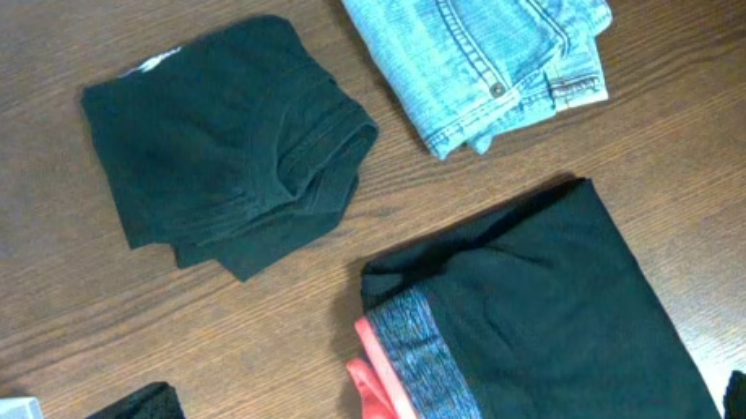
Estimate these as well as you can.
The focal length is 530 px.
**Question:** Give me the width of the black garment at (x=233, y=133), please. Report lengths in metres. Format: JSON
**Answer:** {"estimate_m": 0.163}

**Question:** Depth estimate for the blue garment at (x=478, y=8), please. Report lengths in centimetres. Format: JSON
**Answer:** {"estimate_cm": 35.1}

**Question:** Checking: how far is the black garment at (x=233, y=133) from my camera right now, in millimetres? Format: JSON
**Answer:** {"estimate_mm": 337}

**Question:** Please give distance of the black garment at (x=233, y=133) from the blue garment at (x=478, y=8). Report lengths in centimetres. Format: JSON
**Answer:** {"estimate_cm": 18.1}

